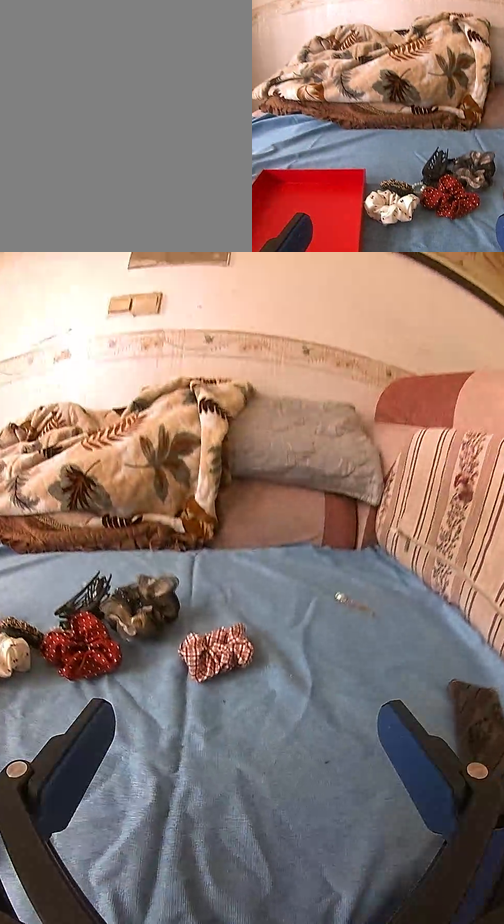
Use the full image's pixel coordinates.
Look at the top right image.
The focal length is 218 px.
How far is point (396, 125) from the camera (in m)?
0.71
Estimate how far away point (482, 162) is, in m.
0.43
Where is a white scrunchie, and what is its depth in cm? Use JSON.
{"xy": [391, 206], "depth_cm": 33.5}
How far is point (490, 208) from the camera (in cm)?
37.6
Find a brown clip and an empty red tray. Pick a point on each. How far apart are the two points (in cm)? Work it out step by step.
Brown clip: at (396, 187), depth ≈ 38.3 cm
Empty red tray: at (322, 197), depth ≈ 39.8 cm
Offset in the image plane ≈ 14.9 cm
Depth offset = 39.8 − 38.3 = 1.5 cm
Distance = √(offset in the image plane² + depth offset²) = √(14.9² + 1.5²) = 15.0 cm
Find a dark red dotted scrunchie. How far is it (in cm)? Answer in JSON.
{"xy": [449, 199], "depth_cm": 36.7}
